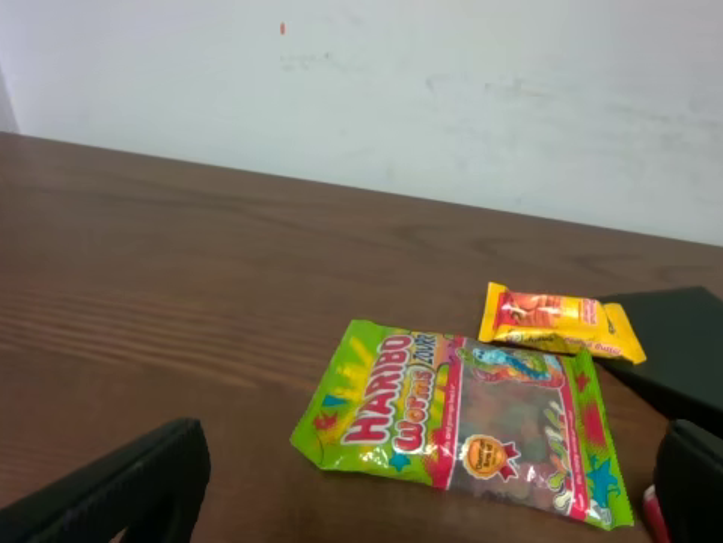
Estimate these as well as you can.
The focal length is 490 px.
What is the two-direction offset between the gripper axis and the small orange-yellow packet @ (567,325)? 10.7 cm to the right and 13.1 cm down
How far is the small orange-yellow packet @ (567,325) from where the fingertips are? around 30.2 cm
